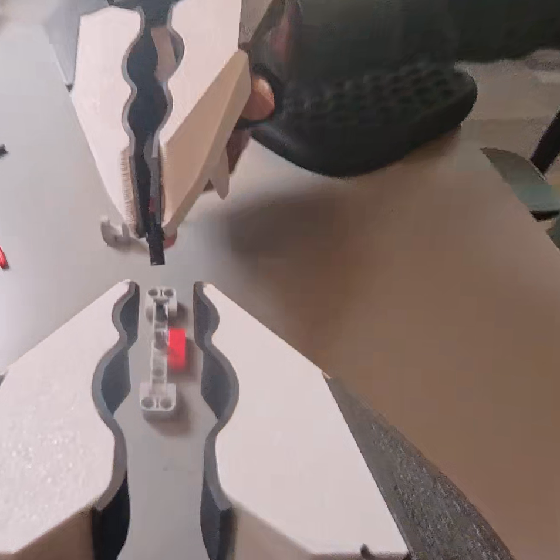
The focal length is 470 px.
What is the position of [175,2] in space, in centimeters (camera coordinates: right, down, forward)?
(-4.4, -10.8, 19.5)

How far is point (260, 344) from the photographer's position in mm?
105

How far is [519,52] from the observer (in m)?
0.370

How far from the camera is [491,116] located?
6.679ft

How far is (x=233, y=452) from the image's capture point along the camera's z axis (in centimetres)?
7.7

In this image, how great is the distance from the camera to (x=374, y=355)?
24.7cm

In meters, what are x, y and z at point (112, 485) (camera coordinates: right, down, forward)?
(-0.026, 0.032, 0.066)

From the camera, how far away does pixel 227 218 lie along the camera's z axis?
0.298 meters

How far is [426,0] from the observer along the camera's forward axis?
0.309 meters

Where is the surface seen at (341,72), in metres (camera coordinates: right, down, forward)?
(0.029, -0.122, 0.317)

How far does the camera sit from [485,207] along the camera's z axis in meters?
0.345

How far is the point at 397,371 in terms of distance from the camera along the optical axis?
0.243 metres
